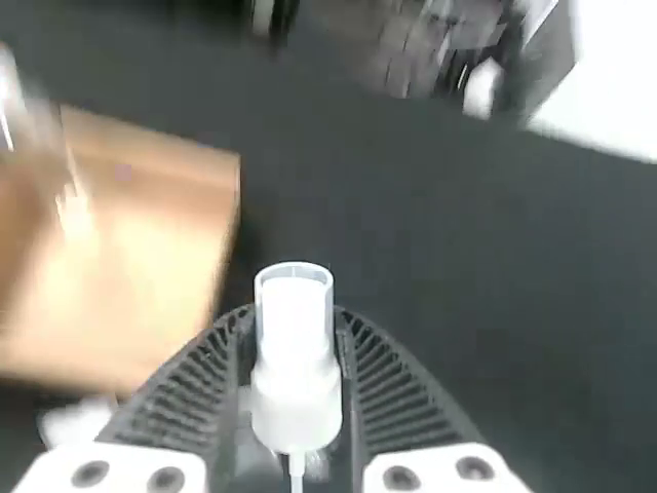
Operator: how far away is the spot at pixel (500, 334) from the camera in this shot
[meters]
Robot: About 0.347 meters
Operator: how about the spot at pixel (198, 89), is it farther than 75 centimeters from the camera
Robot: No
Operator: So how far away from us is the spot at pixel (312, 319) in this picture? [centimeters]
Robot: About 11.6 centimeters
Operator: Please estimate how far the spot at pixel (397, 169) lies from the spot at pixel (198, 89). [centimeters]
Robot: About 18.3 centimeters
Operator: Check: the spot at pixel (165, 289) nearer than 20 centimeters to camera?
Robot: No
